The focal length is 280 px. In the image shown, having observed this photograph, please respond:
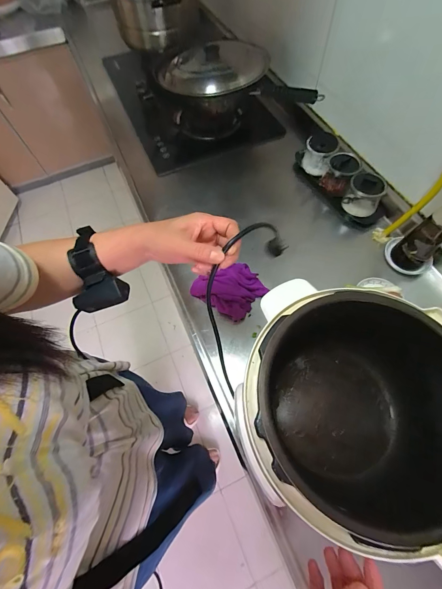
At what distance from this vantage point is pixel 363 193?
0.667m

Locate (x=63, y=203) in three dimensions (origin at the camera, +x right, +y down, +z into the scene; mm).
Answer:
(-1273, -739, 2309)

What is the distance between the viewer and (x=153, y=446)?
42.7 cm

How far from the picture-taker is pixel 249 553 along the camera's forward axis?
1.115m

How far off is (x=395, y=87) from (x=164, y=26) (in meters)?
0.823

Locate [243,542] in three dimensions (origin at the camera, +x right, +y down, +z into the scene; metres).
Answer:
(0.094, 1.000, 1.145)

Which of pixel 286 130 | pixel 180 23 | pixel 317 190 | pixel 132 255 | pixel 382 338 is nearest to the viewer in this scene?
pixel 132 255

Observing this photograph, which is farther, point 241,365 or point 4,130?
point 4,130

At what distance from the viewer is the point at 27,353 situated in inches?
8.72

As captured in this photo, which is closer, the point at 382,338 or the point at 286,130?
the point at 382,338

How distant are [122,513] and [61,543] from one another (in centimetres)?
20.2

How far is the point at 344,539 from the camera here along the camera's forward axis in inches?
10.24

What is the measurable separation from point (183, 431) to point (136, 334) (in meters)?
0.750

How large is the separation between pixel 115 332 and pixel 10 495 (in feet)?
4.635

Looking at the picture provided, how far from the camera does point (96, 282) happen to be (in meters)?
0.383

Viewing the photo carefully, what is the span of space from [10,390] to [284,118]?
101.4 cm

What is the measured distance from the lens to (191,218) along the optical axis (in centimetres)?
34.9

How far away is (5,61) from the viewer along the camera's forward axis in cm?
165.8

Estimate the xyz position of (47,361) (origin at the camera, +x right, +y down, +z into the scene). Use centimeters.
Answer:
(-14.1, 5.5, 23.4)

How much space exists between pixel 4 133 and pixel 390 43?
7.089 ft

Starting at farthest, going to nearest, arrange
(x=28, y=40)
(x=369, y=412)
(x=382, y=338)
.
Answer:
1. (x=28, y=40)
2. (x=382, y=338)
3. (x=369, y=412)

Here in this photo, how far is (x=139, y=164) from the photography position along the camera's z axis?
2.884 ft

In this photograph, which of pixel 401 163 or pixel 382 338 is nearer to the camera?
pixel 382 338
